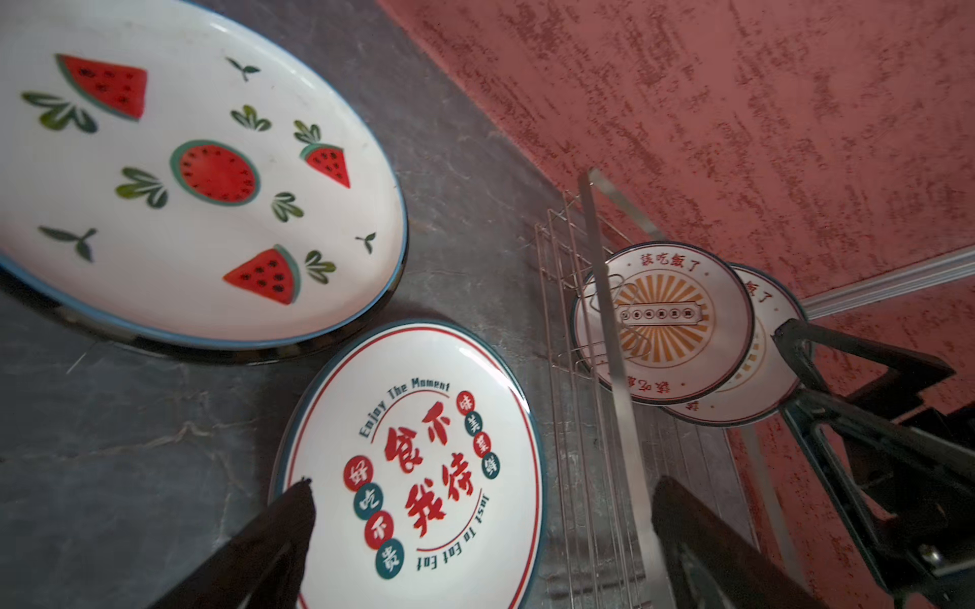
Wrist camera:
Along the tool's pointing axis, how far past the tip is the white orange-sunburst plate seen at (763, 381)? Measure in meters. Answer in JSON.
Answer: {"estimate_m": 0.244}
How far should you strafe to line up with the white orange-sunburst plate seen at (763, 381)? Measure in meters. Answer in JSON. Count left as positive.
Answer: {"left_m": -0.322}
